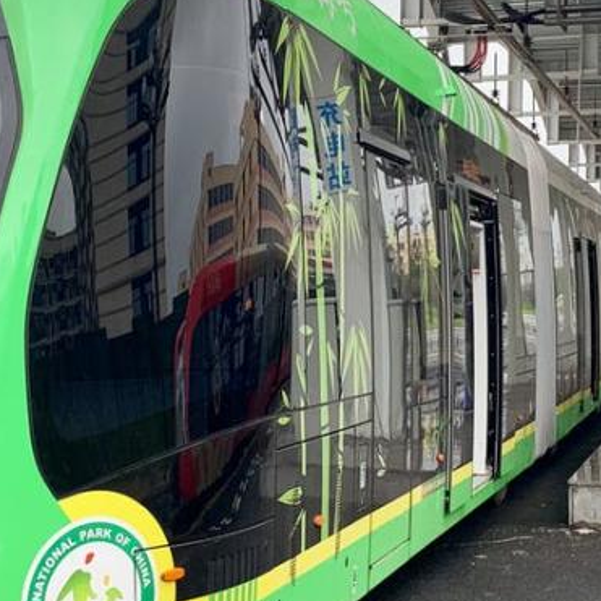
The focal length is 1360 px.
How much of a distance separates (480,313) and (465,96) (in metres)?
1.49

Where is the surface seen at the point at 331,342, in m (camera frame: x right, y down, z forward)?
(0.13, 0.17, 5.58)

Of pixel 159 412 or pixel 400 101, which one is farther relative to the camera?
pixel 400 101

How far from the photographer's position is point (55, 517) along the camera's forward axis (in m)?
3.93

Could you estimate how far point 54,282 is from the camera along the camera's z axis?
4.07 meters

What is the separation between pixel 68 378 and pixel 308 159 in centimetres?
174

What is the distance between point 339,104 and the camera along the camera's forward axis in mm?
5893

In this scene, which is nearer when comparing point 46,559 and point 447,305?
point 46,559

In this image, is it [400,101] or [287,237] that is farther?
[400,101]

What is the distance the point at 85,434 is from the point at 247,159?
4.12 feet

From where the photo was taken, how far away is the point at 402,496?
22.4ft

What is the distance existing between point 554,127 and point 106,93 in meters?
21.9

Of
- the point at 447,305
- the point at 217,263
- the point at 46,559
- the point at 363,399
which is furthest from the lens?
the point at 447,305

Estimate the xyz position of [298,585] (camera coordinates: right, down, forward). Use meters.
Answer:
(-0.01, 1.10, 5.21)

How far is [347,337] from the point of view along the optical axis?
228 inches

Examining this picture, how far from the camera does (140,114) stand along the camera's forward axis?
14.4 feet

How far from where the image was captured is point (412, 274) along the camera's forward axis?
7.03 meters

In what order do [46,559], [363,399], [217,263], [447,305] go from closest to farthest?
[46,559] → [217,263] → [363,399] → [447,305]

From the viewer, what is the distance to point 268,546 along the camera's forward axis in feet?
16.0

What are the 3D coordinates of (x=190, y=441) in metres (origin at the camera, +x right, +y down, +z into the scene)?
(-0.36, 0.46, 4.44)

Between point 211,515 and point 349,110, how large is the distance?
7.35 feet

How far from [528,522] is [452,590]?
232 cm

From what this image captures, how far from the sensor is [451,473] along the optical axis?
7.94 metres
